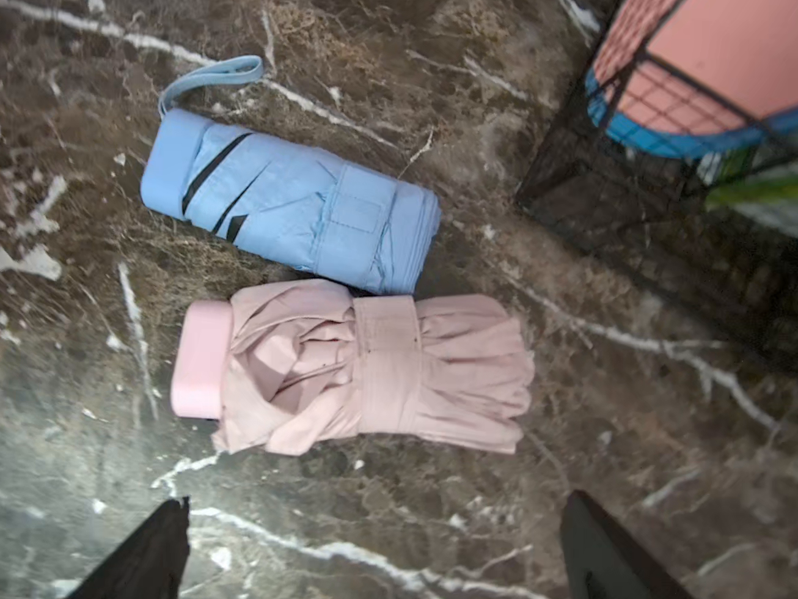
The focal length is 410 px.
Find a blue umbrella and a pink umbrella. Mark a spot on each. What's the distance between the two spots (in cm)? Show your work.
Blue umbrella: pixel (293, 206), depth: about 20.9 cm
Pink umbrella: pixel (354, 367), depth: about 19.3 cm
Gap across the image: about 8.0 cm
Depth gap = 20.9 - 19.3 = 1.6 cm
Distance = sqrt(gap across the image^2 + depth gap^2) = sqrt(8.0^2 + 1.6^2) = 8.2 cm
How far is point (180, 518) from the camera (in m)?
0.095
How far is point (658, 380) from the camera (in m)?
0.263
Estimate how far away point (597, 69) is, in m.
0.250
